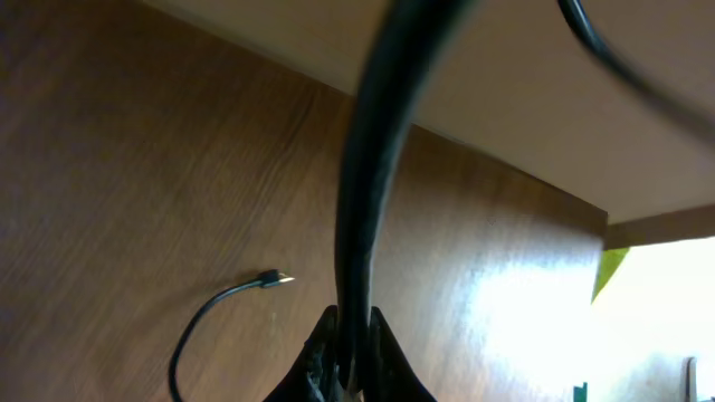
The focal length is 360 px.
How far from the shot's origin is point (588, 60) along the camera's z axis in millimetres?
256

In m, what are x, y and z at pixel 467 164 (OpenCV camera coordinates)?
(0.138, -0.042, 0.442)

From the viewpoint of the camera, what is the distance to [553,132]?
0.35 m

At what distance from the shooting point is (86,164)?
0.39 metres

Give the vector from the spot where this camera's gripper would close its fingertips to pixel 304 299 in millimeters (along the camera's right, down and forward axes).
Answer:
(-52, 70, 283)

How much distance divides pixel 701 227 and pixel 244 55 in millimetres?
534

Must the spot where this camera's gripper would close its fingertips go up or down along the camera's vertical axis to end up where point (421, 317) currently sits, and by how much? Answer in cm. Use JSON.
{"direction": "down", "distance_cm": 9.2}

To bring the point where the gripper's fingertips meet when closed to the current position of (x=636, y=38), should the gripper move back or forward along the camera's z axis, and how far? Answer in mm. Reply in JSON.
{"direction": "forward", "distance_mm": 131}

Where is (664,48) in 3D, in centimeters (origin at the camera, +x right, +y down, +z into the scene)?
(19.3, -9.4, 22.4)

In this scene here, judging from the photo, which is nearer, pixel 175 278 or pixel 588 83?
pixel 588 83

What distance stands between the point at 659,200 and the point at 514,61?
0.764ft

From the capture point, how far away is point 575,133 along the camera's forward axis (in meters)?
0.33

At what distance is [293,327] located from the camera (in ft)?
1.21

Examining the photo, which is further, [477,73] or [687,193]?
[687,193]

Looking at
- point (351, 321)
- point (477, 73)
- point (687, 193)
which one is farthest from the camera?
point (687, 193)

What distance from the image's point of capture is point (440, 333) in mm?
386

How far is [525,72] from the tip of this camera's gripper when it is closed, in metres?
0.28

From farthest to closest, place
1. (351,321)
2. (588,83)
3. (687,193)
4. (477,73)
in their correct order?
(687,193) > (477,73) > (588,83) > (351,321)

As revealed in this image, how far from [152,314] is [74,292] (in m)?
0.08

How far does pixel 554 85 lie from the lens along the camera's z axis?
0.29m

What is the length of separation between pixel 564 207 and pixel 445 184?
15.3 cm

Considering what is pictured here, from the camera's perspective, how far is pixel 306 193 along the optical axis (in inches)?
16.08

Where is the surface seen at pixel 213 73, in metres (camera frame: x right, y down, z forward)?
(-0.169, -0.152, 0.434)

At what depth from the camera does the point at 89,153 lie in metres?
0.39

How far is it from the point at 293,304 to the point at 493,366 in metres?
0.22

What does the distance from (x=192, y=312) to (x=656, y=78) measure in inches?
17.02
